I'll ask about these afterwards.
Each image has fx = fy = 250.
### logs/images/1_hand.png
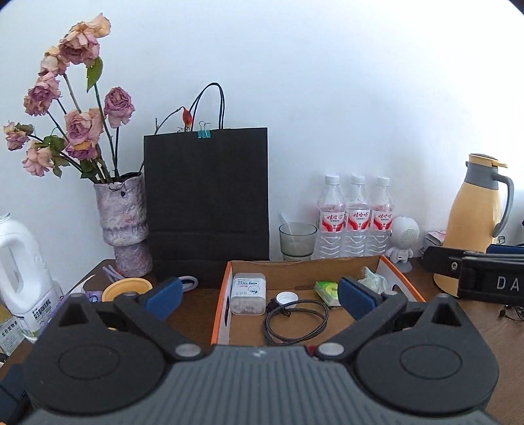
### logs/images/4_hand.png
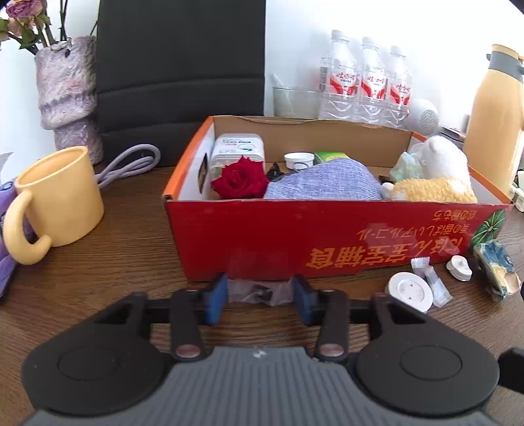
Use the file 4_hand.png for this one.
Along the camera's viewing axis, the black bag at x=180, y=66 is 274 mm out.
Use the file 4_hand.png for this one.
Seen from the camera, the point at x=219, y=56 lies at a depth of 272 mm.
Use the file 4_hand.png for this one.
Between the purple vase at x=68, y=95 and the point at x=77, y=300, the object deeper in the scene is the purple vase at x=68, y=95.
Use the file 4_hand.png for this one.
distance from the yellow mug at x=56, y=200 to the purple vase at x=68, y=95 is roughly 230 mm
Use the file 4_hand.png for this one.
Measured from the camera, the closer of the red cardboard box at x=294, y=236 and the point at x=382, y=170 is the red cardboard box at x=294, y=236.
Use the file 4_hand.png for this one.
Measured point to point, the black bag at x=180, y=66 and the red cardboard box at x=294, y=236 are 286 mm apart.
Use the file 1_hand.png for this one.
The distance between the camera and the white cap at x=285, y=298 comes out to 452 mm.
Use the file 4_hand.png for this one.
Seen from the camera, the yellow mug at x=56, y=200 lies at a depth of 170 mm.
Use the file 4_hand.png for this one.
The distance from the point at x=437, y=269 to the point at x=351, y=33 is 430 mm.
